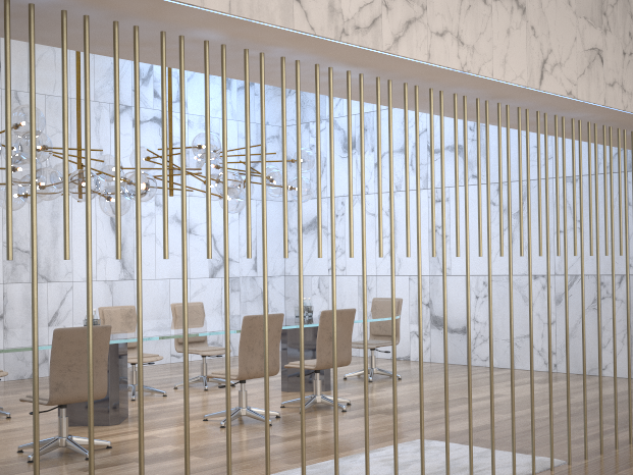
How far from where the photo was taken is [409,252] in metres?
5.09

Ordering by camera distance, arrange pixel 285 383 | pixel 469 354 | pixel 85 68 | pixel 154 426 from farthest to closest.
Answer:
pixel 285 383 → pixel 154 426 → pixel 469 354 → pixel 85 68

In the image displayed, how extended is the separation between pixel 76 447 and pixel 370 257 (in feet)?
24.9

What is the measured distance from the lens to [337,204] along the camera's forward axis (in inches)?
563

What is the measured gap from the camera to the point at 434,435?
294 inches

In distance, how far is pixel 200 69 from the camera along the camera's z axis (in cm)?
492

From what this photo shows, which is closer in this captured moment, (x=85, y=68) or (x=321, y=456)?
(x=85, y=68)

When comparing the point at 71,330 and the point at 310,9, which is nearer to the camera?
the point at 310,9

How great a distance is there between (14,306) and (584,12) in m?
8.28

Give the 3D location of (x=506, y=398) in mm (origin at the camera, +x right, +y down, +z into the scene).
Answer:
(1992, 1688, 9491)

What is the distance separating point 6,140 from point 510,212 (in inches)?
137

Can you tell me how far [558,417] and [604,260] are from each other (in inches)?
137

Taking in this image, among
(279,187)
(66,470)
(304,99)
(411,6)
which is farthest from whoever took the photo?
(304,99)

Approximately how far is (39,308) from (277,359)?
16.0 feet

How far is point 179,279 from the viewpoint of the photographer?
13542 millimetres

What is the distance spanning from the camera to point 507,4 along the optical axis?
541 cm

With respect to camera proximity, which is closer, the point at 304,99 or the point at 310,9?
the point at 310,9

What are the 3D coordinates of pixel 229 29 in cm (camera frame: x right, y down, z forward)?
(-39, -94, 409)

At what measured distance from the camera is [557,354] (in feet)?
38.0

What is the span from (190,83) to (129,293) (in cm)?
336

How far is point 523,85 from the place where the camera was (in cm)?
551

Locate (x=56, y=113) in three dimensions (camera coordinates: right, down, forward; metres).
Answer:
(-3.49, -1.66, 12.15)

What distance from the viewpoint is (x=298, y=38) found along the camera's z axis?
4.27m
